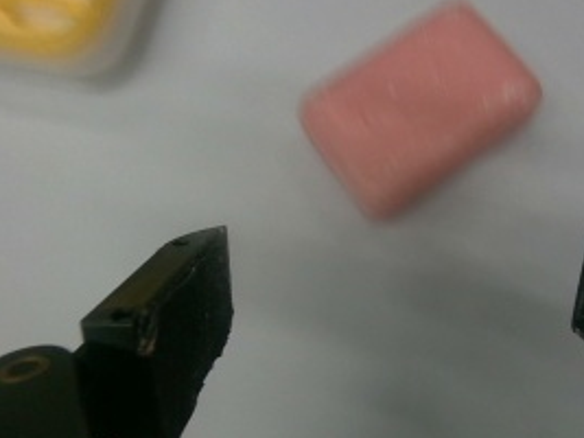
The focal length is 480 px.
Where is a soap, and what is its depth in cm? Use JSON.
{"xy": [418, 106], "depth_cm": 17.1}
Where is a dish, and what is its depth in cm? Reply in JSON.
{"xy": [27, 9], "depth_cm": 22.1}
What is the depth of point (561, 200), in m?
0.186
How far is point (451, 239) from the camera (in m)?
0.187
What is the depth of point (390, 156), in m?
0.168
